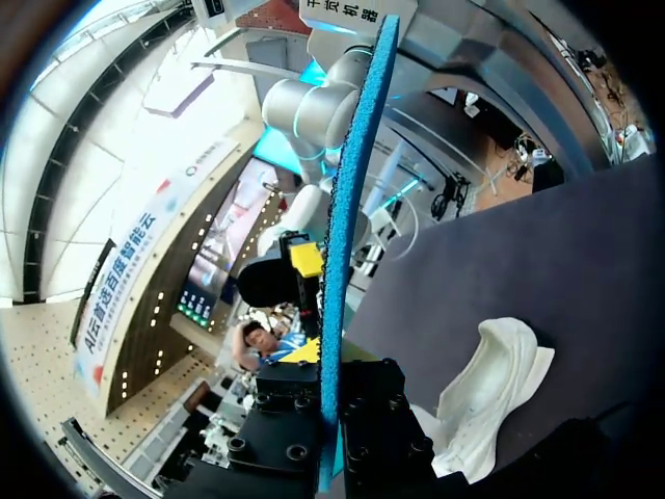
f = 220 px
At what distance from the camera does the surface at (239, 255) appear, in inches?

252.5 in

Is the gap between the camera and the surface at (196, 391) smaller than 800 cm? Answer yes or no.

yes

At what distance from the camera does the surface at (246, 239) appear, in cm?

642.4 cm

